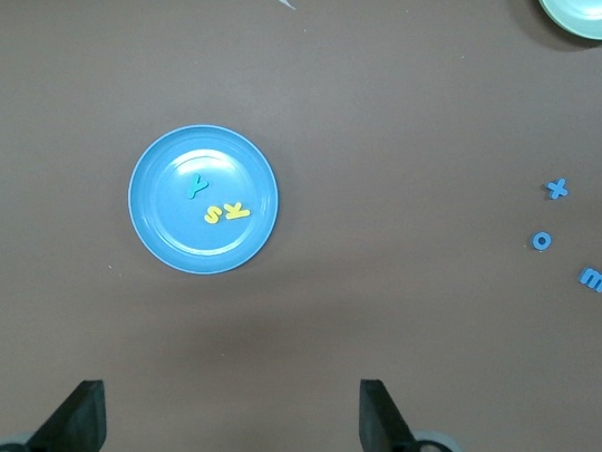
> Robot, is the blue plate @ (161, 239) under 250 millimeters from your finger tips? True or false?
false
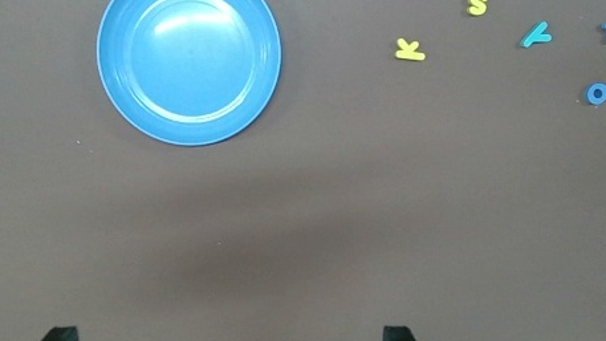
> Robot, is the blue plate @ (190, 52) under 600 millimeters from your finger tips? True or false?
true
